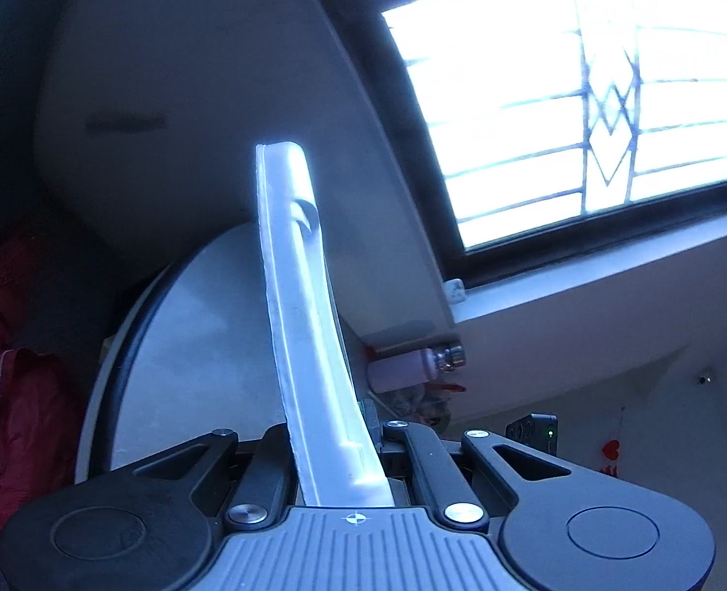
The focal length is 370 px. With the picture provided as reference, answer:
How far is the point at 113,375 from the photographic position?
0.261 m

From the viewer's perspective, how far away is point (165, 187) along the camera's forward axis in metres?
0.494

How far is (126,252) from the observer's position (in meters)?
0.578

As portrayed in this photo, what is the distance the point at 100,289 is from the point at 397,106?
618 mm

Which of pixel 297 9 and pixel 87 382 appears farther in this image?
pixel 87 382

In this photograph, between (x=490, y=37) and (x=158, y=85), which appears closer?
(x=158, y=85)

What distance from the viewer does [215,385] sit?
34.1 centimetres

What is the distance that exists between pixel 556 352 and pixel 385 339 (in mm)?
566

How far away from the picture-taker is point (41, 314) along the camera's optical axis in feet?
1.280

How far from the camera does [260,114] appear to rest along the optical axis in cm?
43.7

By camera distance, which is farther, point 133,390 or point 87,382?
point 87,382

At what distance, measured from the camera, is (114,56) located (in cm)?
32.0

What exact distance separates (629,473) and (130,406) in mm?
2380

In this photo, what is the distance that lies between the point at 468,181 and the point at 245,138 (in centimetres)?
50.2

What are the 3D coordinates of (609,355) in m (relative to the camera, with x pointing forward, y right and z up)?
(1.086, 0.882, -0.197)

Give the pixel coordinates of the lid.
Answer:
(303, 324)

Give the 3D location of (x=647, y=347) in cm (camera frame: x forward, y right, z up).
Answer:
(108.3, 108.6, -17.1)

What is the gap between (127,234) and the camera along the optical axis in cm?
54.8
